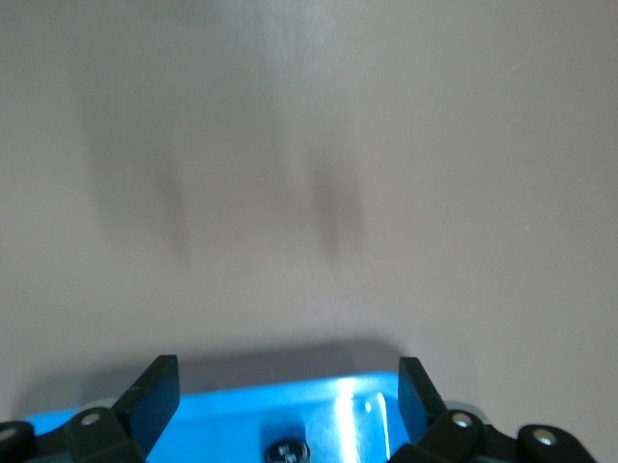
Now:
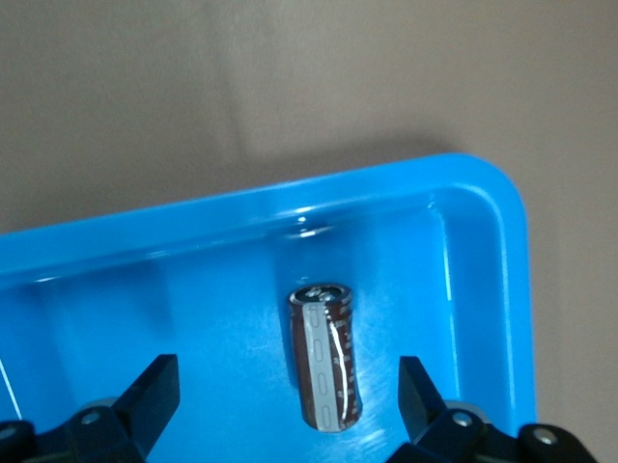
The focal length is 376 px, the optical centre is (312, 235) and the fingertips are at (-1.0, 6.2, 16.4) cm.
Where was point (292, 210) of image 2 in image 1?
[268, 403]
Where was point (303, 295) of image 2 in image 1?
[275, 452]
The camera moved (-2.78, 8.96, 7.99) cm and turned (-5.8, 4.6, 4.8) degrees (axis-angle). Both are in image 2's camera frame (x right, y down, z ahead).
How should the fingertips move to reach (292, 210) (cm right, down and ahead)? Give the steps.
Same point in image 1: (268, 403)
Lens distortion: small
Without the rotation = (268, 403) rotated by (5.8, -4.6, -4.8) degrees = (252, 365)
Disparity in y = 365 - 210 = 155 px
Pixels from centre = 365 - 235 = 130 px
Depth = (focal length * move down - pixels from centre * move ahead) / disparity = (376 * 8.96 - 130 * 7.99) / 155 = (3368.96 - 1038.7) / 155 = 2330.26 / 155 = 15.0 cm
Right of the camera = (x - centre x) * depth / focal length = (292 - 312) * 15.0 / 376 = -0.8 cm
Down from the camera = (y - centre y) * depth / focal length = (210 - 235) * 15.0 / 376 = -1.0 cm
From the fingertips = (right, down, depth) - fingertips = (-0.8, -1.0, 15.0) - (-1.0, 6.2, 16.4) = (0.2, -7.2, -1.4) cm
Would the fingertips close on that exact spot? no
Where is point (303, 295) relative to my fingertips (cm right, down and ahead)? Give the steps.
Same point in image 1: (275, 452)
Lens distortion: small
Without the rotation = (275, 452) rotated by (5.8, -4.6, -4.8) degrees = (263, 409)
Disparity in y = 409 - 295 = 114 px
Pixels from centre = 409 - 235 = 174 px
Depth = (focal length * move down - pixels from centre * move ahead) / disparity = (376 * 8.96 - 174 * 7.99) / 114 = (3368.96 - 1390.26) / 114 = 1978.7 / 114 = 17.4 cm
Right of the camera = (x - centre x) * depth / focal length = (303 - 312) * 17.4 / 376 = -0.4 cm
Down from the camera = (y - centre y) * depth / focal length = (295 - 235) * 17.4 / 376 = 2.8 cm
From the fingertips = (right, down, depth) - fingertips = (-0.4, 2.8, 17.4) - (-1.0, 6.2, 16.4) = (0.6, -3.4, 1.0) cm
Would the fingertips close on that exact spot? no
